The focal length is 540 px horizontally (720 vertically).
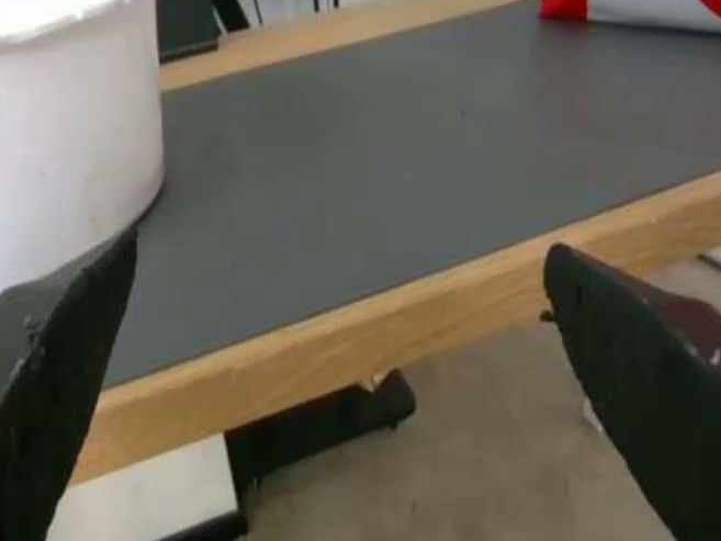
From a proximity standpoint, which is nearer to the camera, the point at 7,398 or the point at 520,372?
the point at 7,398

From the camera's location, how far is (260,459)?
1256mm

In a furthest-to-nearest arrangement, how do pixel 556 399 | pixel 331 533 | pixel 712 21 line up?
pixel 556 399 > pixel 331 533 > pixel 712 21

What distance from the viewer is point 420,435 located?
1.332 metres

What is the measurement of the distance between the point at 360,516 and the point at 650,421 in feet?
3.759

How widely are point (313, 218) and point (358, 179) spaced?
45 mm

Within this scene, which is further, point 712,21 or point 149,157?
point 712,21

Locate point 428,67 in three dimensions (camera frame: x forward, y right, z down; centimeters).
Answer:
(47.7, 5.9, -13.3)

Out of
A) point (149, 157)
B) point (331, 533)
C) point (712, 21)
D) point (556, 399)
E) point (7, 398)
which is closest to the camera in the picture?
point (7, 398)

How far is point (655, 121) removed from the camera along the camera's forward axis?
1.077ft

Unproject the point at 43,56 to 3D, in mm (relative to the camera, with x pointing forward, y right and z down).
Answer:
(207, -131, -67)

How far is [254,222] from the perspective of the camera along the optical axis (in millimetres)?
285

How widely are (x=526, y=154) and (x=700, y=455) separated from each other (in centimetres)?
24.3

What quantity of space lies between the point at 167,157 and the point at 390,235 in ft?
0.648

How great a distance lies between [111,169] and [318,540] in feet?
3.285

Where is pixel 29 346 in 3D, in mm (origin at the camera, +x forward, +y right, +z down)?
(82, -54, 9)

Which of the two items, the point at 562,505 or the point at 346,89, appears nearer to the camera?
the point at 346,89

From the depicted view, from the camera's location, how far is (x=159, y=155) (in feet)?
1.002

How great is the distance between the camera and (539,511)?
115.6cm

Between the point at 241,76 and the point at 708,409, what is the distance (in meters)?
0.512

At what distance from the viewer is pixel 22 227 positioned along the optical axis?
224 millimetres

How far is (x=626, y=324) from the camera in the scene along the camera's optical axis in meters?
0.103

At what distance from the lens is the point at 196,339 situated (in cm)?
21.3
